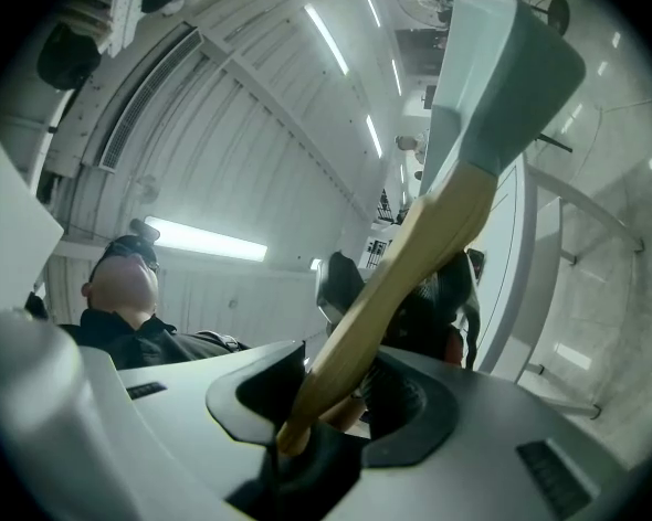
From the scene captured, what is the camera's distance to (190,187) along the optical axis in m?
1.27

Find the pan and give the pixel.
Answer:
(497, 82)

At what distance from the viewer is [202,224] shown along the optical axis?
59.09 inches

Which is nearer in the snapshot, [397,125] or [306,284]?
[306,284]

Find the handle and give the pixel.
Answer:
(402, 279)

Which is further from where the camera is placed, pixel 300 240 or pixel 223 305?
pixel 300 240

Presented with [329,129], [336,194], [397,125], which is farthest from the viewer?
[397,125]

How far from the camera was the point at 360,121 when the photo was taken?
10.259 feet

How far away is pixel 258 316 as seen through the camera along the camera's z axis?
2571 mm

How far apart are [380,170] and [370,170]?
742 millimetres

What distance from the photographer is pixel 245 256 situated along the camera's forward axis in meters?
1.65

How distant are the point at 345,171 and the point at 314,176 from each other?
3.294ft

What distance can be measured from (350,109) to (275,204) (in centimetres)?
264.5

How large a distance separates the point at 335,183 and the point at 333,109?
140.0 cm

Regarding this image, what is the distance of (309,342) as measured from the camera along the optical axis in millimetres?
4370

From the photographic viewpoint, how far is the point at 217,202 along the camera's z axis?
155.5 centimetres

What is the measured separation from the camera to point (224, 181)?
154.0 centimetres

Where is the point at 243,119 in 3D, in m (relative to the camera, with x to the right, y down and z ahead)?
(-0.910, -1.524, 1.406)

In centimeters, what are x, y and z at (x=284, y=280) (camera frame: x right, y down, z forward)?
(-72.8, 35.7, 287.9)
